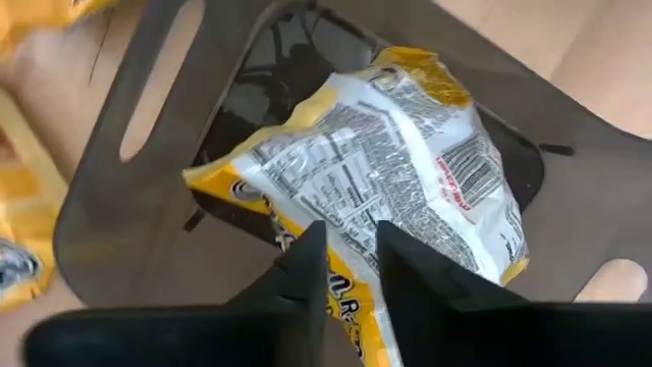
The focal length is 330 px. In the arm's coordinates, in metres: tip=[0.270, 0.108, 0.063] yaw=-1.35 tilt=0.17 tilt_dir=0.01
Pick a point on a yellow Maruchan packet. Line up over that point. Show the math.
Yellow Maruchan packet: pixel (33, 185)
Spot straight below the gripper: (355, 239)
Error right in the image: about -0.137 m
Error up in the image: about 0.011 m
Image right, in the arm's axes = (cos(yaw), sin(yaw)) = (cos(-1.35), sin(-1.35)) = (0.219, -0.976)
Image up, in the arm's axes = (-sin(yaw), cos(yaw)) = (0.976, 0.219)
Move = error right * image right + error up * image up = -0.137 * (0.219, -0.976) + 0.011 * (0.976, 0.219) = (-0.019, 0.136) m
Target = tip + move = (0.270, 0.108) + (-0.019, 0.136) = (0.251, 0.244) m
Length of the move = sqrt((-0.019)^2 + 0.136^2) = 0.137 m
Lined up already (within 0.02 m)? 0.137 >= 0.02, so no
